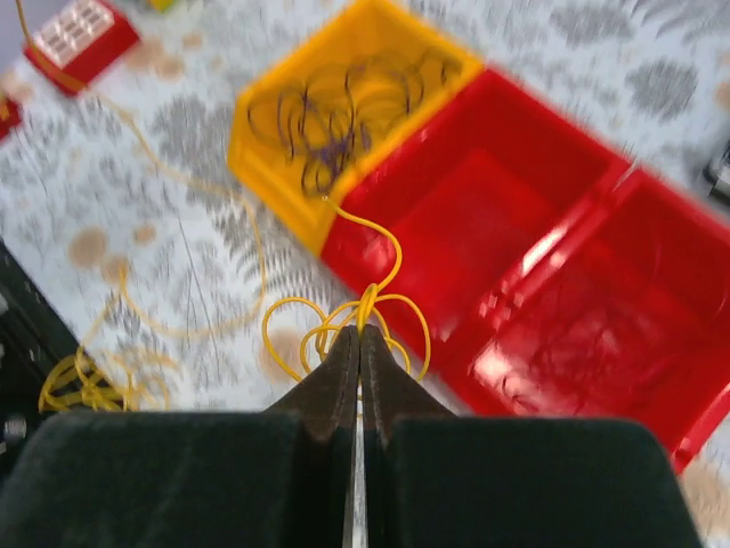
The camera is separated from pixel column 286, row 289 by 37 centimeters.
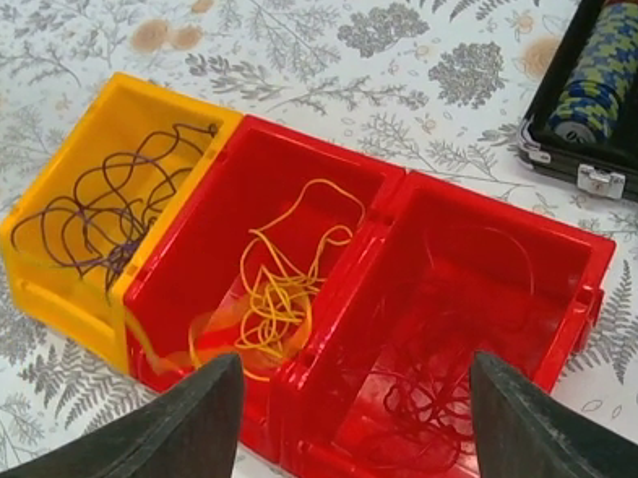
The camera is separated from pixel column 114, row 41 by 62 centimeters.
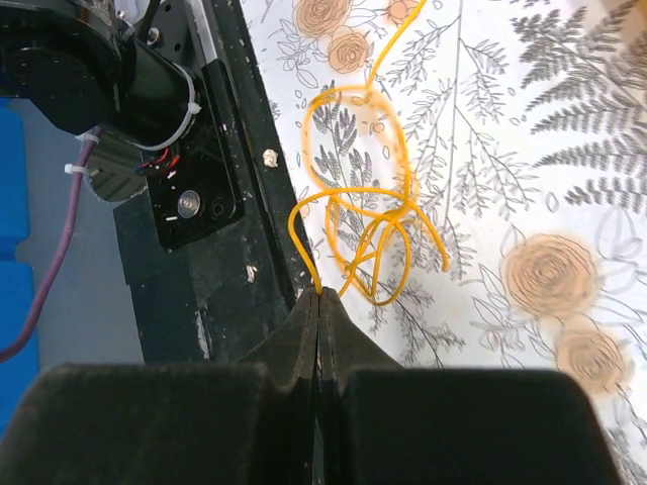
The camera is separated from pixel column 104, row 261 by 31 centimeters.
